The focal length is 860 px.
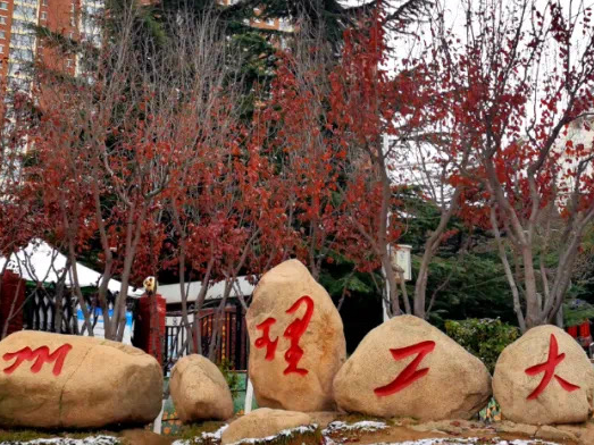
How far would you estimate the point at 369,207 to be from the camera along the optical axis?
11037 mm

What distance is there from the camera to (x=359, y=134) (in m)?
10.1

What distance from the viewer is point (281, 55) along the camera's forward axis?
44.6ft

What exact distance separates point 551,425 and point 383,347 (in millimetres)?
1716

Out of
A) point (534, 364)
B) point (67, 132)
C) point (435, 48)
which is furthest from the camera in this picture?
point (67, 132)

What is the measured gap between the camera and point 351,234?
12.7 metres

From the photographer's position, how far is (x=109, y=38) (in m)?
14.4

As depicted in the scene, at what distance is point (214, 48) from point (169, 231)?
3675mm

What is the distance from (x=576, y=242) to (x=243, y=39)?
9.44 meters

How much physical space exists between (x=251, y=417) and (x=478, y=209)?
446 cm

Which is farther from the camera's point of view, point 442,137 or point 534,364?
point 442,137

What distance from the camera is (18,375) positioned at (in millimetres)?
8888

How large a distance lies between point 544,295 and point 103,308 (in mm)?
5512

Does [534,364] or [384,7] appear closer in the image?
[534,364]

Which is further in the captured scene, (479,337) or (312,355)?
(479,337)

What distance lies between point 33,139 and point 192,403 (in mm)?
5286

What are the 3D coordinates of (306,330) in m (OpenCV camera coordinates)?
(0.10, 1.11, 8.97)

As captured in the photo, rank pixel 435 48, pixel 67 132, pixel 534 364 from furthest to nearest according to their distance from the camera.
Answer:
pixel 67 132
pixel 435 48
pixel 534 364

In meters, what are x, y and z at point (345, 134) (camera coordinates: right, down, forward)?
(0.66, -1.18, 11.39)

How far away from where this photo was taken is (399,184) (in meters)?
12.4

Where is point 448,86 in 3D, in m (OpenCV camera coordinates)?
(1.73, -1.55, 9.63)

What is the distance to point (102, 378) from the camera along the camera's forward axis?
29.7 feet

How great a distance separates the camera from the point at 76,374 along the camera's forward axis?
9054mm
